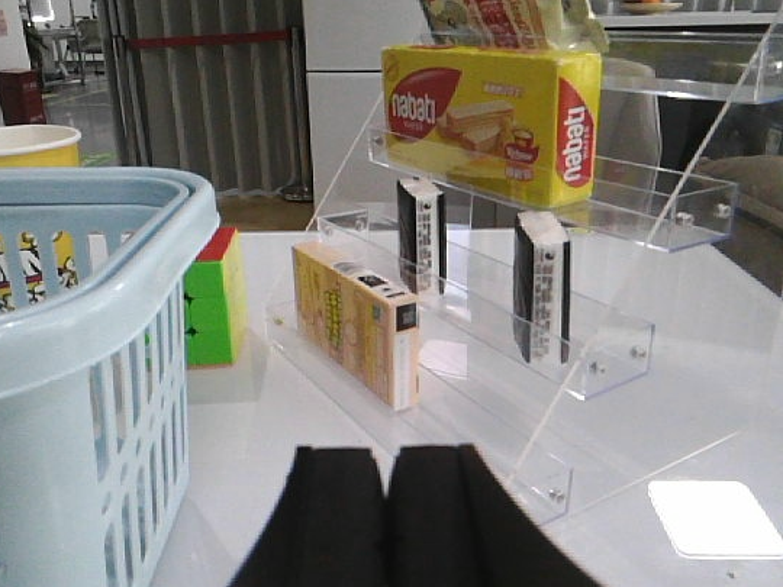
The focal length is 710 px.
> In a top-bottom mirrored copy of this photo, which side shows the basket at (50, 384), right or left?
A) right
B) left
B
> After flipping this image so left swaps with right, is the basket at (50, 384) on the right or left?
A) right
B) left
A
